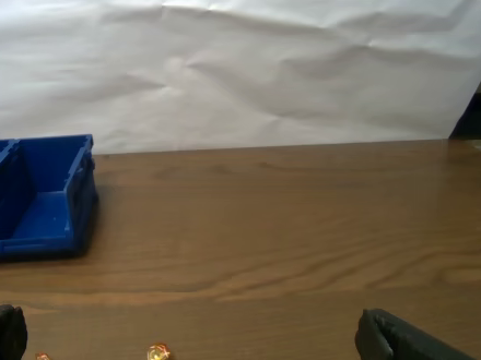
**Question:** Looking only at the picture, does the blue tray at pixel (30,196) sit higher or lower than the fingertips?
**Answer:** higher

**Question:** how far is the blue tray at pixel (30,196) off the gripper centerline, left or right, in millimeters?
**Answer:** 226 mm left

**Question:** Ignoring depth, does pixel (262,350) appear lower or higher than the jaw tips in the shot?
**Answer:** lower

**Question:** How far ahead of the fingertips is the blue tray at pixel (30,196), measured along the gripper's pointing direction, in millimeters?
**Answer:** 343 mm

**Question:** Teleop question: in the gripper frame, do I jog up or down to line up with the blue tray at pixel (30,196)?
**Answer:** down

